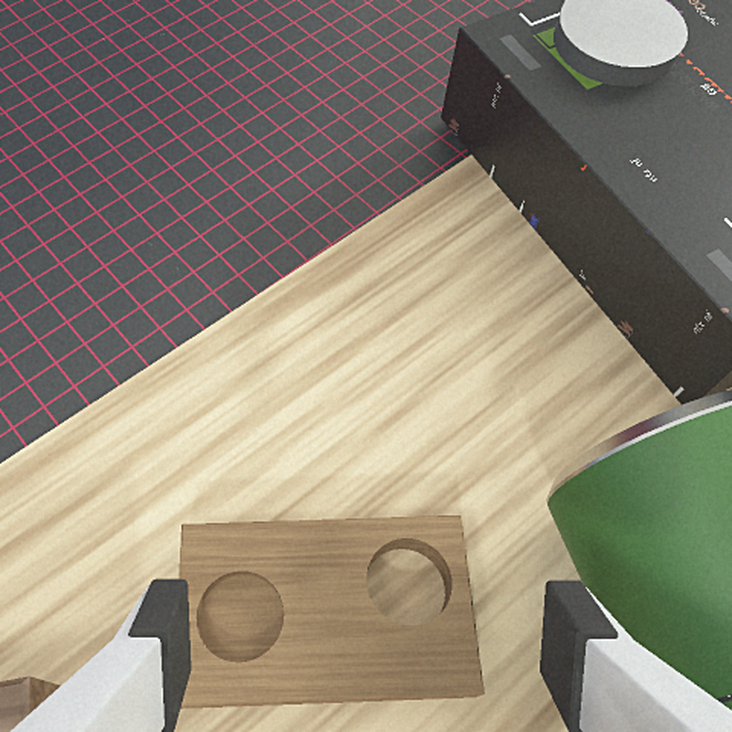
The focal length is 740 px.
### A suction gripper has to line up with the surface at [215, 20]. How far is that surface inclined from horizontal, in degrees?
0°

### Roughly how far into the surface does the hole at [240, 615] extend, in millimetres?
6 millimeters

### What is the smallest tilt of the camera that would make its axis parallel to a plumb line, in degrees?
28°

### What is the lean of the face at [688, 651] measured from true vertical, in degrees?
30°

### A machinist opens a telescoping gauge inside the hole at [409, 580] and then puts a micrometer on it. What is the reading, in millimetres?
25 millimeters

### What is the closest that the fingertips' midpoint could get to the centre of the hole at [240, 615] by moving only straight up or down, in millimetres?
34 millimeters

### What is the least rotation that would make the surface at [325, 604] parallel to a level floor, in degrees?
0°

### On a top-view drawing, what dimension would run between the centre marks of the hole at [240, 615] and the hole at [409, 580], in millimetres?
50 millimeters

